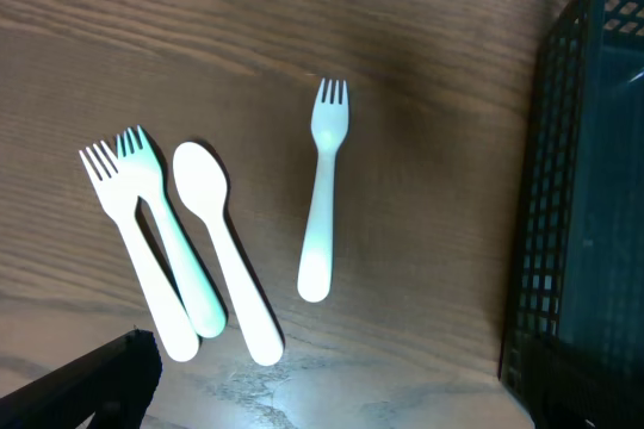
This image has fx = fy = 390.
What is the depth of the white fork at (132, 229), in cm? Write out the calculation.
Physical size ≈ 16.6 cm
Endpoints: (95, 145), (189, 358)
Apparent size = √((189 - 95)² + (358 - 145)²) = 233 px
Distance from the camera = focal length · physical size / apparent size = 390 · 16.6 / 233 = 27.8 cm
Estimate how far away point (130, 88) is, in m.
0.285
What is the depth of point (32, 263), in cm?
26.7
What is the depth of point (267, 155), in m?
0.280
